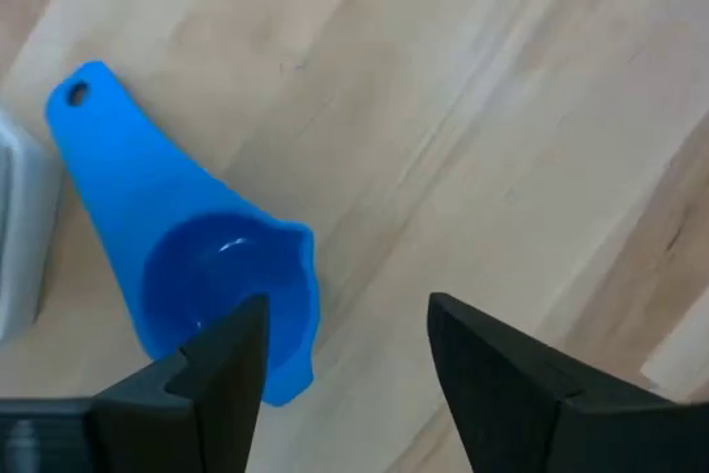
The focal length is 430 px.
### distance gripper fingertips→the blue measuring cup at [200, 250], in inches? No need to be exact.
3

